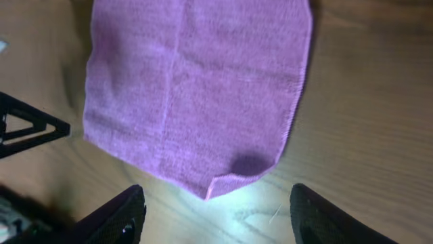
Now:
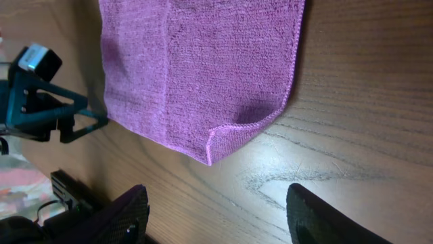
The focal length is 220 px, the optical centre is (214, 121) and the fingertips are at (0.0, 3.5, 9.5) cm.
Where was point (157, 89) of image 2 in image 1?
[152, 123]
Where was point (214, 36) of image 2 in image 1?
[219, 92]
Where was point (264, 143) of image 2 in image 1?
[253, 185]
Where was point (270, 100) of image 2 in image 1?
[264, 155]
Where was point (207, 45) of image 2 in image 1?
[211, 98]
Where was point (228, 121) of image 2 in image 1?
[226, 167]
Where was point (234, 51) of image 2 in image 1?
[237, 108]
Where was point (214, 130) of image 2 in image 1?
[218, 178]
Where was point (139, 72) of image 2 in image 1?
[131, 103]
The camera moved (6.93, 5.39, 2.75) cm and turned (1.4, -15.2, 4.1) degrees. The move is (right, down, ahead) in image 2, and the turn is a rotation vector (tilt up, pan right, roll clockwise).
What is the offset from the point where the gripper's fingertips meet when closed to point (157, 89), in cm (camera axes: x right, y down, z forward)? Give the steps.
Match in image 1: (152, 123)
Lens distortion: small
With the camera's turn undone = (152, 123) rotated by (-1.4, 15.2, -4.1) degrees = (212, 130)
Disparity in x = 212 - 157 = 55 px
Pixels from centre = 212 - 214 = -2 px
Depth = (focal length × move right - pixels from centre × move ahead) / disparity = (220 × 6.93 - (-2) × 2.75) / 55 = (1524.6 - (-5.5)) / 55 = 1530.1 / 55 = 27.8 cm
Right of the camera = (x - centre x) × depth / focal length = (157 - 214) × 27.8 / 220 = -7.2 cm
Down from the camera = (y - centre y) × depth / focal length = (89 - 121) × 27.8 / 220 = -4.0 cm
Offset = (right, down, depth) - fingertips = (-7.2, -4.0, 27.8) - (0.0, 3.5, 9.5) = (-7.2, -7.5, 18.3) cm
If I closed now, would that point be between the fingertips? no
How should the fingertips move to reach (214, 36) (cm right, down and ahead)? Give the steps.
Match in image 1: (219, 92)
Lens distortion: small
With the camera's turn undone = (219, 92) rotated by (-1.4, 15.2, -4.1) degrees = (277, 94)
Disparity in x = 277 - 214 = 63 px
Pixels from centre = 277 - 214 = 63 px
Depth = (focal length × move right - pixels from centre × move ahead) / disparity = (220 × 6.93 - 63 × 2.75) / 63 = (1524.6 - 173.25) / 63 = 1351.35 / 63 = 21.4 cm
Right of the camera = (x - centre x) × depth / focal length = (214 - 214) × 21.4 / 220 = 0.0 cm
Down from the camera = (y - centre y) × depth / focal length = (36 - 121) × 21.4 / 220 = -8.3 cm
Offset = (right, down, depth) - fingertips = (0.0, -8.3, 21.4) - (0.0, 3.5, 9.5) = (0.0, -11.8, 11.9) cm
If I closed now, would that point be between the fingertips? no
